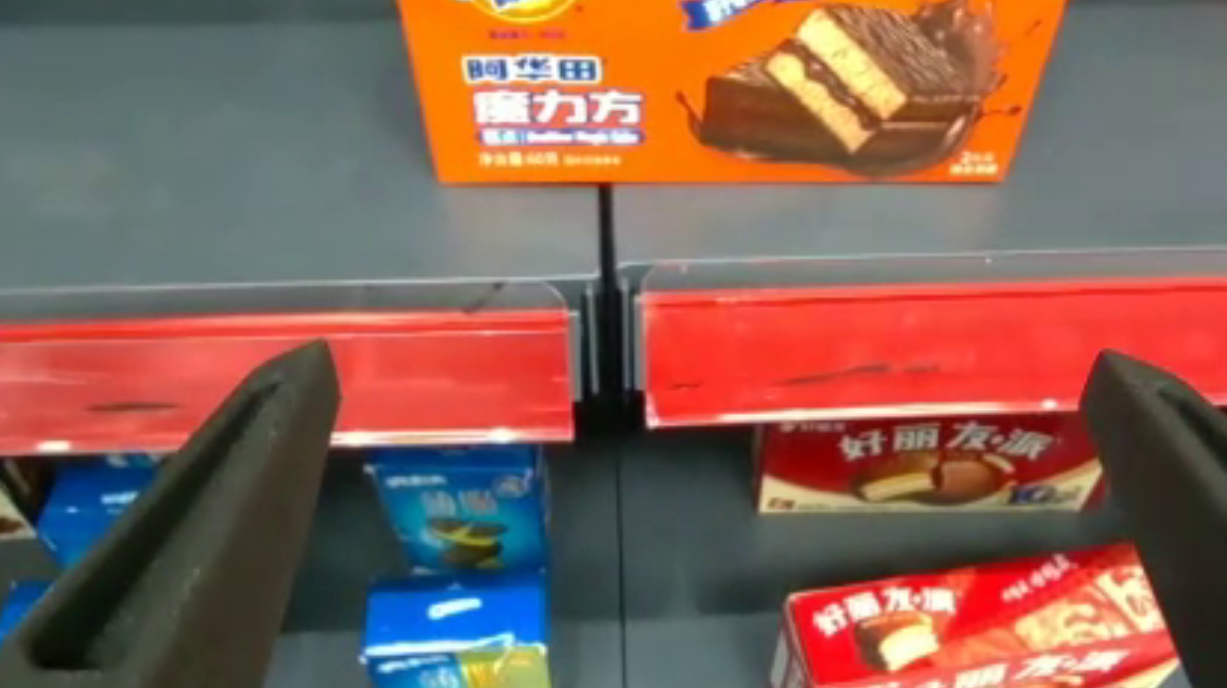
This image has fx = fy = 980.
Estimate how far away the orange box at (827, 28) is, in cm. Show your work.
True size: about 17.6 cm
Opposite edges: (406, 28), (1055, 28)
Size in pixels = 1055 - 406 = 649 px
Distance = focal length * true size / size in pixels = 980 * 17.6 / 649 = 26.6 cm
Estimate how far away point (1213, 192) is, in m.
0.303
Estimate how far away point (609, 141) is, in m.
0.293
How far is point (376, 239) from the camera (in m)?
0.290
